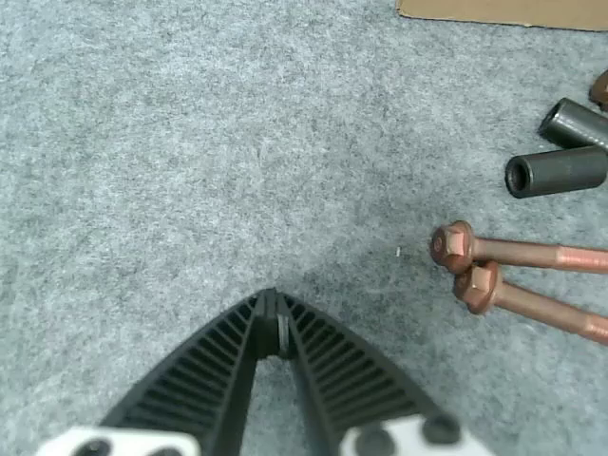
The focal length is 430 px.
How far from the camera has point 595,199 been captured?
18.6 centimetres

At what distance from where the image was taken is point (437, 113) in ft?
0.65

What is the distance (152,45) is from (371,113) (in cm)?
10.8

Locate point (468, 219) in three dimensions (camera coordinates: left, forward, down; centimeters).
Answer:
(-6.9, 17.9, -0.4)

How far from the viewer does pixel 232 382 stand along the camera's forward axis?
0.09 meters

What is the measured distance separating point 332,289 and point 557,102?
0.468 feet

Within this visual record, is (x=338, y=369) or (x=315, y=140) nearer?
(x=338, y=369)

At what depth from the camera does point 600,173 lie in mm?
174

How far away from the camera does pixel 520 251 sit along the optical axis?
0.538ft

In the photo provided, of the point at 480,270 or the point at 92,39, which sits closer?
the point at 480,270

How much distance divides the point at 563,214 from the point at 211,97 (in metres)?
0.16

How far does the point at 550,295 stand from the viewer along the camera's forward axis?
0.17 m

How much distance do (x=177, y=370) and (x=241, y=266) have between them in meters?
0.07

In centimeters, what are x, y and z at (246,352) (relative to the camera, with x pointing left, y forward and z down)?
(1.4, 10.3, 3.0)

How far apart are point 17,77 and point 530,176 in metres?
0.22

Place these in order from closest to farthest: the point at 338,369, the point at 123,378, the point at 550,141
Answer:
the point at 338,369
the point at 123,378
the point at 550,141

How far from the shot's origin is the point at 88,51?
0.654 ft

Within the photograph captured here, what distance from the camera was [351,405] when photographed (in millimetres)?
83

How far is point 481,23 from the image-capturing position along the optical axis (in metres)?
0.22

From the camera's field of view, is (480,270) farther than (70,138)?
No

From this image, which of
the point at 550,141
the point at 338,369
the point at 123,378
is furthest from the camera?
the point at 550,141

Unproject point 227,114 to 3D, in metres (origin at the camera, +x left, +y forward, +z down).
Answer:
(0.034, 0.191, -0.051)
